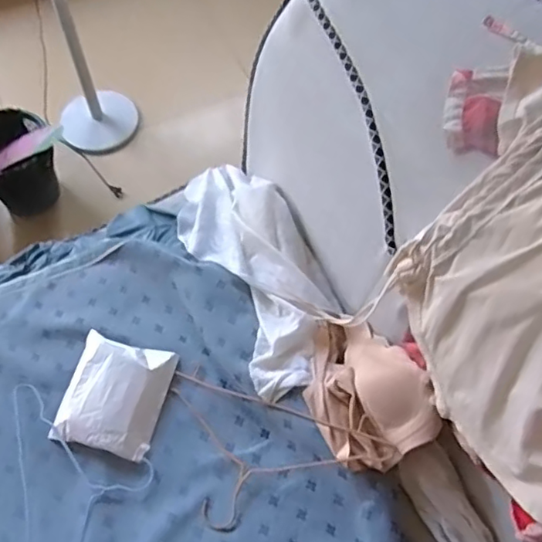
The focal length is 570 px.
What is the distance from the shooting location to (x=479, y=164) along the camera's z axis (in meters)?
0.745

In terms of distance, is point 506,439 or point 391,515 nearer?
point 506,439

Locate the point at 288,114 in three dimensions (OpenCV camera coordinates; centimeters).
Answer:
(2.9, -27.5, 104.0)

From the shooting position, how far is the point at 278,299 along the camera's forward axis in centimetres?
101.6

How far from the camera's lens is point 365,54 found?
0.863m

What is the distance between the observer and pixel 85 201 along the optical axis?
180.3 centimetres

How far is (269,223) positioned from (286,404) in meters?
0.350

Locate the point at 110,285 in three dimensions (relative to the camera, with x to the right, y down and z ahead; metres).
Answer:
(-0.303, 0.028, 1.061)

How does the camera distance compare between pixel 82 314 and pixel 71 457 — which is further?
pixel 82 314

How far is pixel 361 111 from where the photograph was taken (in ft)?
2.850

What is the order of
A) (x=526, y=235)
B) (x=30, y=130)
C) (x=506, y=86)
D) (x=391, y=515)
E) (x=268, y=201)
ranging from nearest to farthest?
(x=526, y=235) < (x=506, y=86) < (x=391, y=515) < (x=268, y=201) < (x=30, y=130)

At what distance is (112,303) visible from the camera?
40.89 inches

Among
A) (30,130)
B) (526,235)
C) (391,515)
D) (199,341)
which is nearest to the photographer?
(526,235)

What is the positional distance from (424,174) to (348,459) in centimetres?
42.5

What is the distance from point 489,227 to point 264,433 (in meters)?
0.471

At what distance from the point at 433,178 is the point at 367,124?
0.143 metres

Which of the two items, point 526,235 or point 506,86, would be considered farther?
point 506,86

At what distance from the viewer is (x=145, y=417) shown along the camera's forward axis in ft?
3.008

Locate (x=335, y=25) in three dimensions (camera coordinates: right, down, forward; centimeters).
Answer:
(9.5, -36.6, 89.9)

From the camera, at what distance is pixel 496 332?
2.320 feet

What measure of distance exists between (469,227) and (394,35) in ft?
1.033

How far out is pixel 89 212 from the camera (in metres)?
1.805

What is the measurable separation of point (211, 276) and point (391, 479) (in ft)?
1.472
